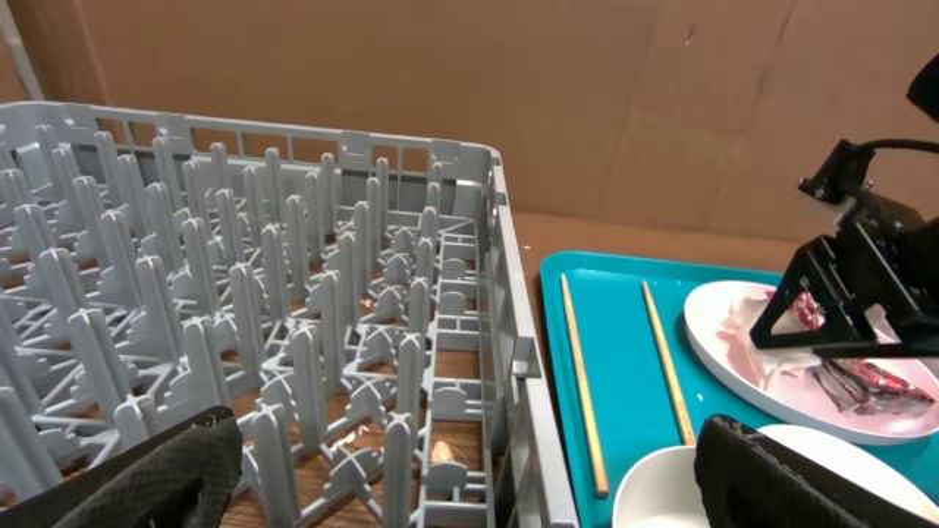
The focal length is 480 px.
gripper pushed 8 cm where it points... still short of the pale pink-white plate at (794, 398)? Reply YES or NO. YES
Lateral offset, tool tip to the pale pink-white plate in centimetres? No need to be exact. 24 cm to the right
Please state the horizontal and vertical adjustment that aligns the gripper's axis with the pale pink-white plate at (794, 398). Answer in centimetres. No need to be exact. 24 cm to the right, then 17 cm down
